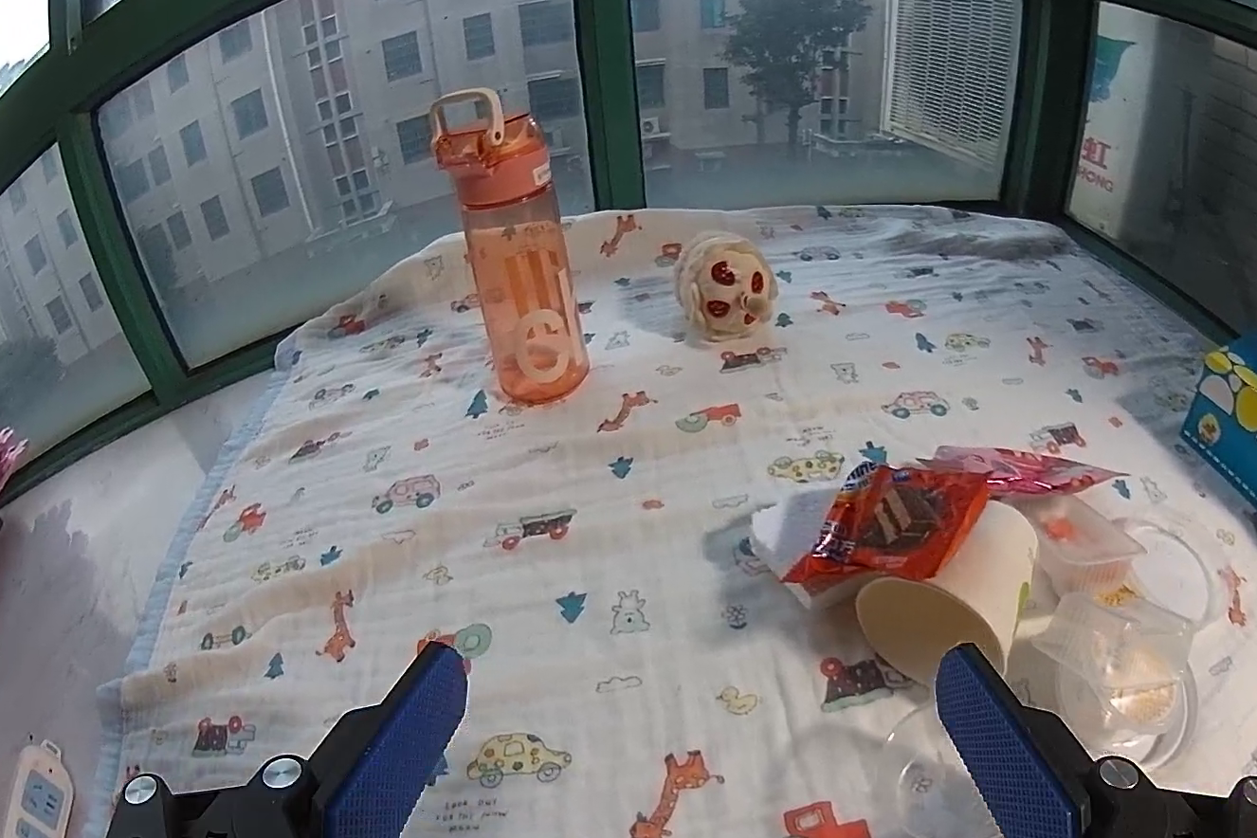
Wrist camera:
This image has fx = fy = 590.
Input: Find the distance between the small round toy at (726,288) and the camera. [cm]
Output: 44.1 cm
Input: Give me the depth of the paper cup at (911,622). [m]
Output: 0.246 m
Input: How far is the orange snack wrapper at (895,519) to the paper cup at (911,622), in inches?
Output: 1.9 in
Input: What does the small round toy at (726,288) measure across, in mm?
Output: 78 mm
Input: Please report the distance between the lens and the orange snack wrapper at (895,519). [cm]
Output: 24.5 cm
